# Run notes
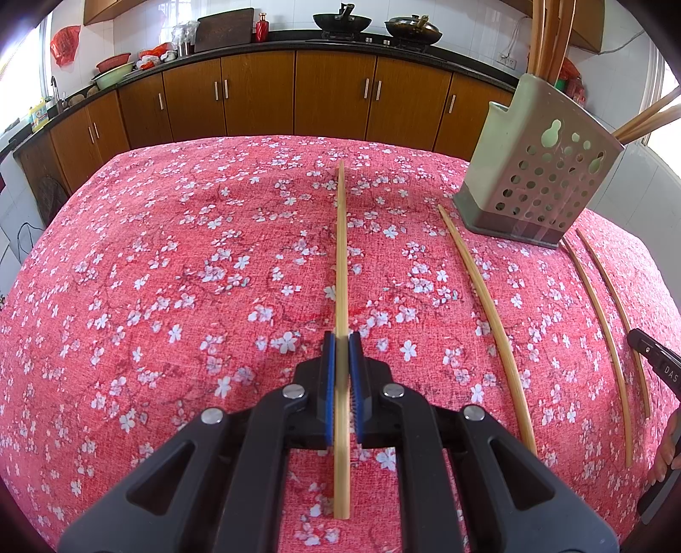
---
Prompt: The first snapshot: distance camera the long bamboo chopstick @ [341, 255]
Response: It's 6.3 inches away.

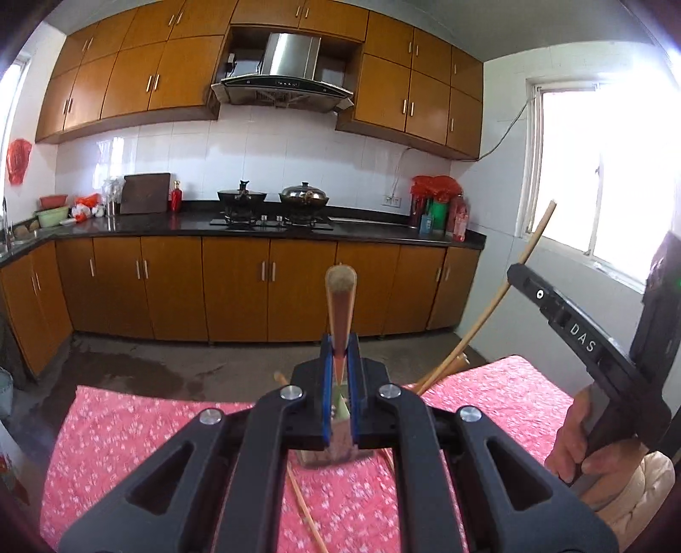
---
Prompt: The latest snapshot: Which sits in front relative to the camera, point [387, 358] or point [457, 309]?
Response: Point [387, 358] is closer.

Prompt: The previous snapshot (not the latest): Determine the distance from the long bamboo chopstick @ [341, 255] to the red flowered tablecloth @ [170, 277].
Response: Approximately 4.4 inches.

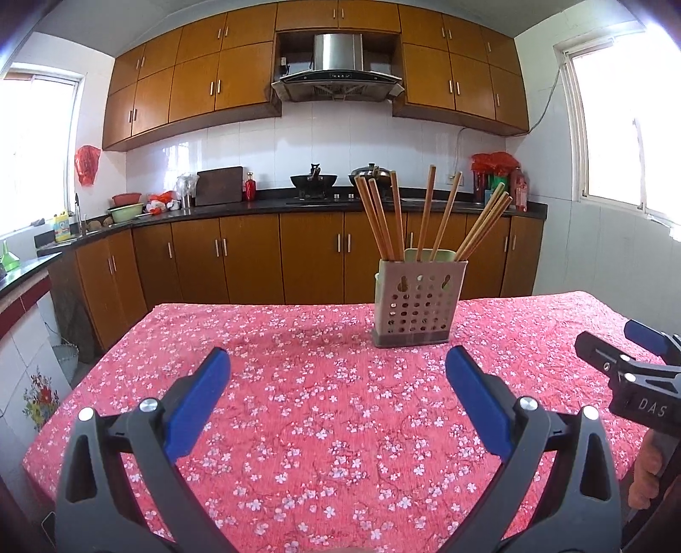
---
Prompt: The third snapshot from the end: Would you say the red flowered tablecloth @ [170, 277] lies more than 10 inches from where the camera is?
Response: no

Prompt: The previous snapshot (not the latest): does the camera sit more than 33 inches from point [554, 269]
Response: yes

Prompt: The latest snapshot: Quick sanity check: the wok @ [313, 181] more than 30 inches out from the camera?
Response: yes

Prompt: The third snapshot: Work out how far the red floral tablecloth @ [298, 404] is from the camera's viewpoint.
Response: Approximately 11.1 inches.

